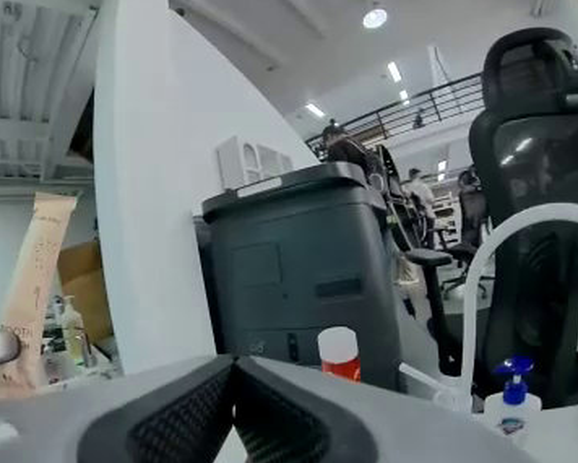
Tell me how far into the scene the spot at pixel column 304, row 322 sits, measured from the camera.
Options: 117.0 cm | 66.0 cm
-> 66.0 cm
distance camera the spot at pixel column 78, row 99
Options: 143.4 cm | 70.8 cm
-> 143.4 cm
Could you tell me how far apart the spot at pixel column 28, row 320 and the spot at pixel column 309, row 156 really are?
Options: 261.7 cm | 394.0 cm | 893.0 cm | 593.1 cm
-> 394.0 cm
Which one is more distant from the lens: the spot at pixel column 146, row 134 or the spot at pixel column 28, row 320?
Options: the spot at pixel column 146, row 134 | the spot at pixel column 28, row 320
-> the spot at pixel column 146, row 134
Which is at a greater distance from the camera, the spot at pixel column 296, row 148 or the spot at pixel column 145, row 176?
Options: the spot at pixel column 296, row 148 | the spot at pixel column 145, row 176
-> the spot at pixel column 296, row 148
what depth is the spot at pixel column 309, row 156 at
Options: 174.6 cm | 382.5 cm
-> 382.5 cm
